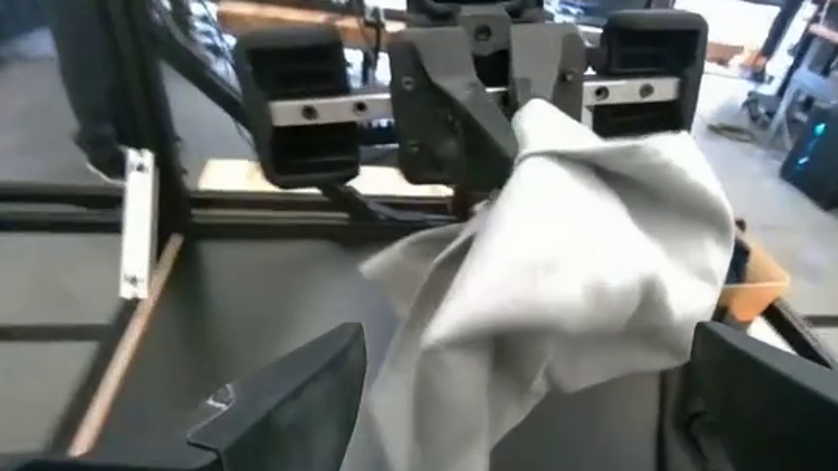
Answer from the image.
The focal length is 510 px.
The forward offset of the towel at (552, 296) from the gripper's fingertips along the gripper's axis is 0.8 centimetres.
